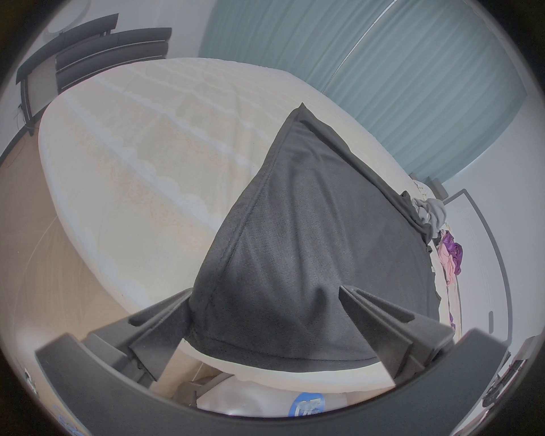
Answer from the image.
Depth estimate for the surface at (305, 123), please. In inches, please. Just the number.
10.7

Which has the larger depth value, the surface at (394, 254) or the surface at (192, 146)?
surface at (394, 254)

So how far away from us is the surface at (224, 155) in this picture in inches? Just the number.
5.7

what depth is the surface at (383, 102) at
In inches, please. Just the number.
36.9

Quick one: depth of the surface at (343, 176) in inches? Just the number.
9.1

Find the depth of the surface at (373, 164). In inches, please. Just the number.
16.6

